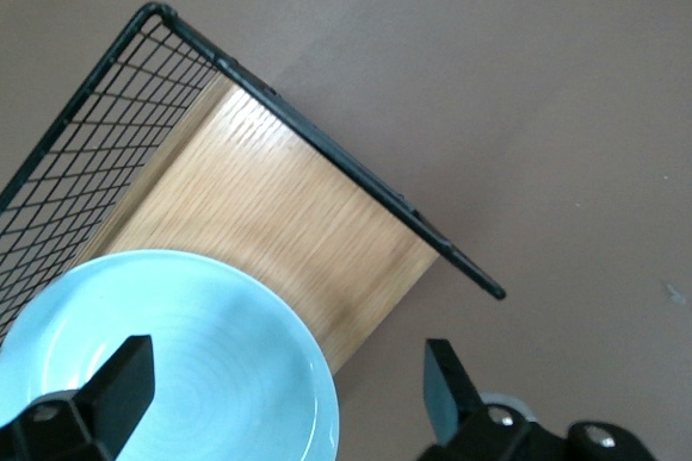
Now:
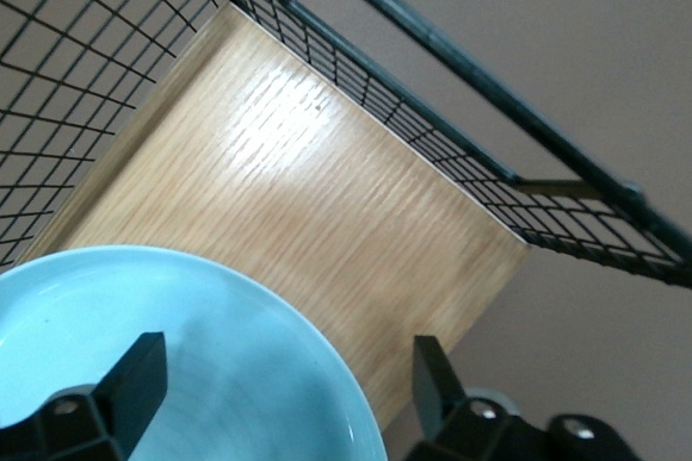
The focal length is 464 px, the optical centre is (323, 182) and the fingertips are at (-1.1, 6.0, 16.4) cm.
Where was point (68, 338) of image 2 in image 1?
[116, 310]
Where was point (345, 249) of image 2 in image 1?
[310, 248]
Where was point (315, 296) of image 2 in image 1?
[290, 280]
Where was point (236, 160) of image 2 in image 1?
[232, 184]
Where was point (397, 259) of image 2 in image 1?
[347, 255]
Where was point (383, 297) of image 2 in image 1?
[337, 281]
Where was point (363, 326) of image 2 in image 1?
[323, 301]
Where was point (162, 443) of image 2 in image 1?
[185, 380]
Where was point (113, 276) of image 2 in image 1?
[147, 269]
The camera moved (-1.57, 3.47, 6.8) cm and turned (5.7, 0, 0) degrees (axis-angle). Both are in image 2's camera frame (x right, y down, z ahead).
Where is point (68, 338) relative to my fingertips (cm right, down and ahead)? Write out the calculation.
Same point in image 1: (116, 310)
Lens distortion: small
Corrected for the turn = (116, 310) rotated by (-5.7, 0, 0) degrees = (109, 361)
Shift in x = 109 − 68 = 41 px
Pixels from centre = 109 − 323 = -214 px
Depth = (focal length × move right − pixels from centre × move ahead) / shift = (464 × (-1.57) − (-214) × 6.8) / 41 = (-728.48 − (-1455.2)) / 41 = 726.72 / 41 = 17.7 cm
Right of the camera ≈ -9.9 cm
Down from the camera ≈ 6.0 cm
From the fingertips = (right, down, depth) − fingertips = (-9.9, 6.0, 17.7) − (-1.1, 6.0, 16.4) = (-8.8, 0.0, 1.3) cm
Between the fingers? no
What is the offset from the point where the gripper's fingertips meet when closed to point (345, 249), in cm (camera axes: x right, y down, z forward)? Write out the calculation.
Same point in image 1: (310, 248)
Lens distortion: small
Corrected for the turn = (310, 248) rotated by (-5.7, 0, 0) degrees = (310, 296)
Shift in y = 296 − 249 = 47 px
Pixels from centre = 296 − 182 = 114 px
Depth = (focal length × move down − pixels from centre × move ahead) / shift = (464 × 3.47 − 114 × 6.8) / 47 = (1610.08 − 775.2) / 47 = 834.88 / 47 = 17.8 cm
Right of the camera = (x − centre x) × depth / focal length = (345 − 323) × 17.8 / 464 = 0.8 cm
Down from the camera = (y − centre y) × depth / focal length = (249 − 182) × 17.8 / 464 = 2.6 cm
From the fingertips = (right, down, depth) − fingertips = (0.8, 2.6, 17.8) − (-1.1, 6.0, 16.4) = (1.9, -3.4, 1.4) cm
Between the fingers? no
